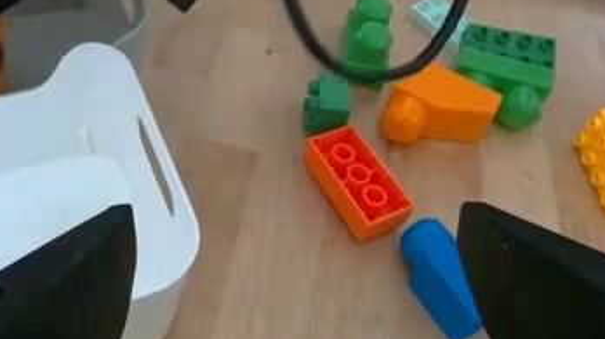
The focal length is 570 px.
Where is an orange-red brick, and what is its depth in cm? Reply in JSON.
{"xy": [357, 181], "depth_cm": 31.3}
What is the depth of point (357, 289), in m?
0.296
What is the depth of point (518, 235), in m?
0.088
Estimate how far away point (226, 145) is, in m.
0.350
